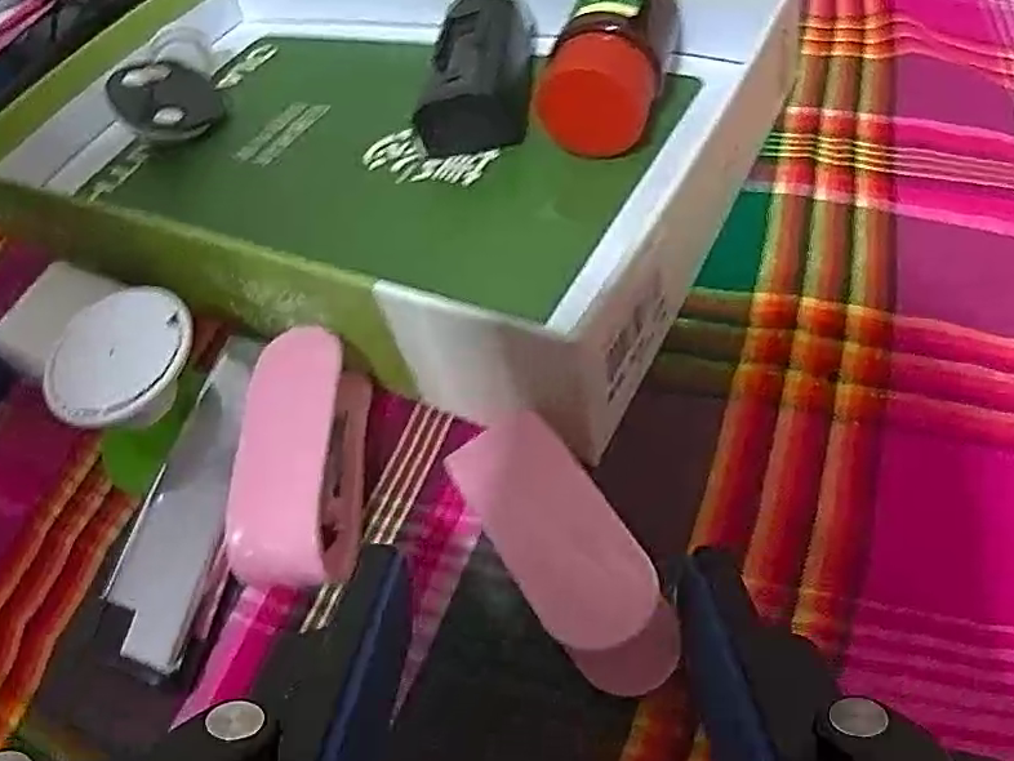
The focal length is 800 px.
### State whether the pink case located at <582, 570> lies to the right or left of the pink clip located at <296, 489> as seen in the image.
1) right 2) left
1

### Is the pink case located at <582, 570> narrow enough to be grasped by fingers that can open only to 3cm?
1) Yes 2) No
1

